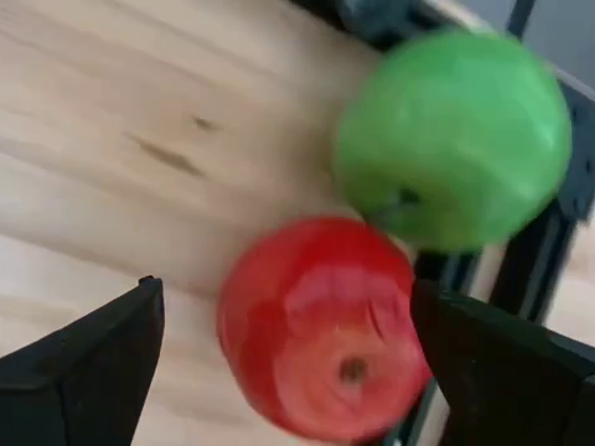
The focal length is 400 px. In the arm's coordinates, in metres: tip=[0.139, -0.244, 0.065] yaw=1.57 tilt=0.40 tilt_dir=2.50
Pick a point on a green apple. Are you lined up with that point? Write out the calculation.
Green apple: at (451, 138)
Spot straight below the gripper: (269, 277)
Error right in the image: about 0.058 m
Error up in the image: about 0.047 m
Image right, in the arm's axes = (cos(yaw), sin(yaw)) = (cos(1.57), sin(1.57)) = (0.001, 1.000)
Image up, in the arm's axes = (-sin(yaw), cos(yaw)) = (-1.000, 0.001)
Move = error right * image right + error up * image up = 0.058 * (0.001, 1.000) + 0.047 * (-1.000, 0.001) = (-0.047, 0.058) m
Target = tip + move = (0.139, -0.244) + (-0.047, 0.058) = (0.092, -0.186) m
Distance to move = sqrt((-0.047)^2 + 0.058^2) = 0.075 m
Lined up (within 0.02 m)? 0.075 >= 0.02, so no
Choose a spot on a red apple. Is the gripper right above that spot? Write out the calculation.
Red apple: at (321, 327)
Spot straight below the gripper: (269, 277)
Error right in the image: about 0.014 m
Error up in the image: about -0.015 m
Image right, in the arm's axes = (cos(yaw), sin(yaw)) = (cos(1.57), sin(1.57)) = (0.001, 1.000)
Image up, in the arm's axes = (-sin(yaw), cos(yaw)) = (-1.000, 0.001)
Move = error right * image right + error up * image up = 0.014 * (0.001, 1.000) + (-0.015) * (-1.000, 0.001) = (0.015, 0.014) m
Target = tip + move = (0.139, -0.244) + (0.015, 0.014) = (0.154, -0.230) m
Distance to move = sqrt(0.015^2 + 0.014^2) = 0.021 m
Lined up (within 0.02 m)? 0.021 >= 0.02, so no
